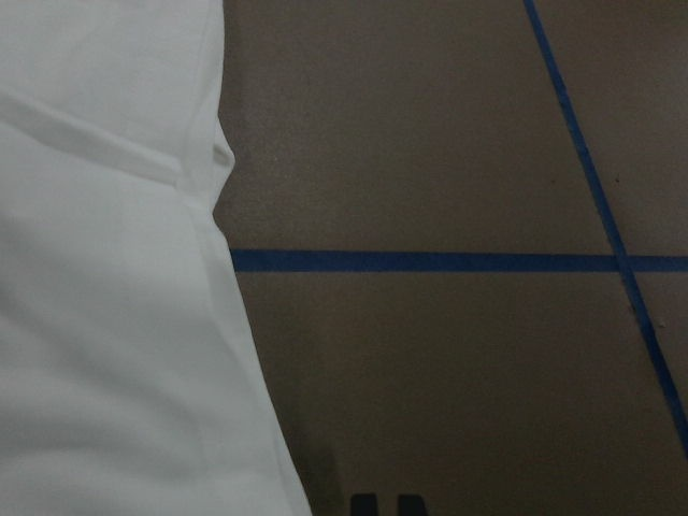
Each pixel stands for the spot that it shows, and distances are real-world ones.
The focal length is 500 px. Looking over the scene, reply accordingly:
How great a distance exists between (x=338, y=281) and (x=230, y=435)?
7.6cm

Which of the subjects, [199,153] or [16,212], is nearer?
[16,212]

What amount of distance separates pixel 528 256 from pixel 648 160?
0.478ft

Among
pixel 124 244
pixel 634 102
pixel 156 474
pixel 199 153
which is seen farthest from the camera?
pixel 634 102

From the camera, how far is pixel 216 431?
164mm

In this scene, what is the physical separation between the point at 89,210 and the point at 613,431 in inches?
9.55

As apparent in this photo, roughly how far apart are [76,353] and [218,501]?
2.55 inches

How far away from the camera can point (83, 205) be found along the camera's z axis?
17.4cm

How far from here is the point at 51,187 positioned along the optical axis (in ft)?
0.57

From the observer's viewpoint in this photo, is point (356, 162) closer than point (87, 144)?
No

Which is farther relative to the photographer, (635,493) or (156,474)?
(635,493)

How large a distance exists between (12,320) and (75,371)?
25 millimetres

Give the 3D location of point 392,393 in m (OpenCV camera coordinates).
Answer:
(0.019, 0.055, 0.199)

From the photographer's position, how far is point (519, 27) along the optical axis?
34.1 centimetres

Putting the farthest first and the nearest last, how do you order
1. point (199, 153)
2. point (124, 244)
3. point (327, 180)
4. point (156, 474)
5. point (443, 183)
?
point (443, 183), point (327, 180), point (199, 153), point (124, 244), point (156, 474)

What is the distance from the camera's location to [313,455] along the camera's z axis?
17.9cm

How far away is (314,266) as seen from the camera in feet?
0.69

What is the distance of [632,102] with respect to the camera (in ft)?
1.16

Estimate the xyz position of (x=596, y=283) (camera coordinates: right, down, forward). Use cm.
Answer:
(13.4, 1.4, 26.6)

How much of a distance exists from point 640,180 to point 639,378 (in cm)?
13.6

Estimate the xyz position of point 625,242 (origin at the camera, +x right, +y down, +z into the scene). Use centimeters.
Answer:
(16.2, -0.8, 28.8)

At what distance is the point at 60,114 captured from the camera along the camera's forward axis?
0.18 metres

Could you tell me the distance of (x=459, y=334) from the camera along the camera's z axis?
222 millimetres
